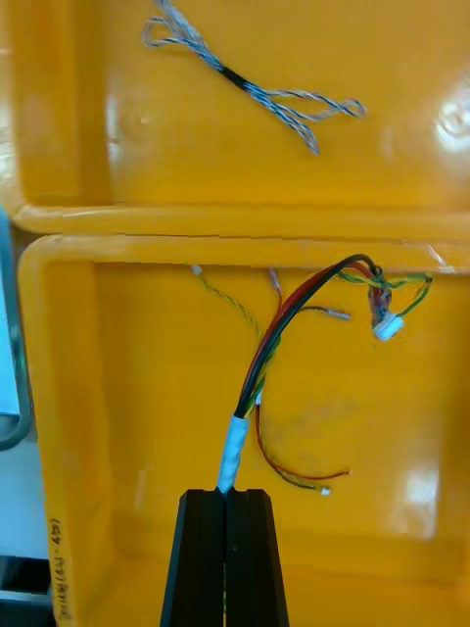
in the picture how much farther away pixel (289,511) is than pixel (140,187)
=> Roughly 48 mm.
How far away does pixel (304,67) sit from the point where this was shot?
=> I'd estimate 246 mm.
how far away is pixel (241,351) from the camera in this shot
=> Estimated at 294 mm.
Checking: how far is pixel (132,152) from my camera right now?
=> It's roughly 269 mm from the lens.
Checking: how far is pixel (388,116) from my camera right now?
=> That's 249 mm.
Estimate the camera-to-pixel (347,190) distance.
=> 261 mm or so.
